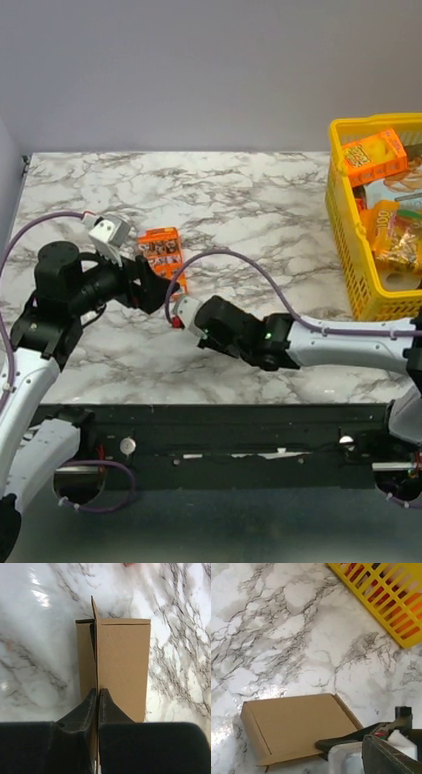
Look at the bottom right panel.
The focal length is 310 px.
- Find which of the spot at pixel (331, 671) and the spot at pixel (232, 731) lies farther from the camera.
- The spot at pixel (331, 671) is further away.
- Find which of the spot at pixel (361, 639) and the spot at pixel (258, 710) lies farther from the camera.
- The spot at pixel (361, 639) is further away.
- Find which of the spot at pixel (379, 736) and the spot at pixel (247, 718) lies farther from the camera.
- The spot at pixel (247, 718) is further away.
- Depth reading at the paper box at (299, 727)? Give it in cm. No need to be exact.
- 35 cm or so.
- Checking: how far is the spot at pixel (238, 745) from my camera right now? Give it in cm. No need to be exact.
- 36 cm or so.
